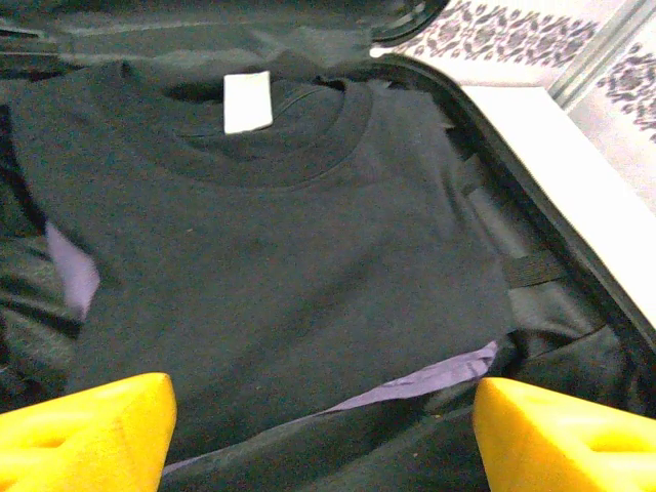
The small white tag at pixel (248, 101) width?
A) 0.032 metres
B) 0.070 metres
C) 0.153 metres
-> A
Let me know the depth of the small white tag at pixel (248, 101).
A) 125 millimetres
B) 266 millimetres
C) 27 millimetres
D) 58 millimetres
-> B
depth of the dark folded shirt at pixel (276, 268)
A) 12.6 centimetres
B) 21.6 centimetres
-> B
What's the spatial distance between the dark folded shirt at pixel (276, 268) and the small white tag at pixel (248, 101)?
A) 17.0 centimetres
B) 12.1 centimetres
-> B
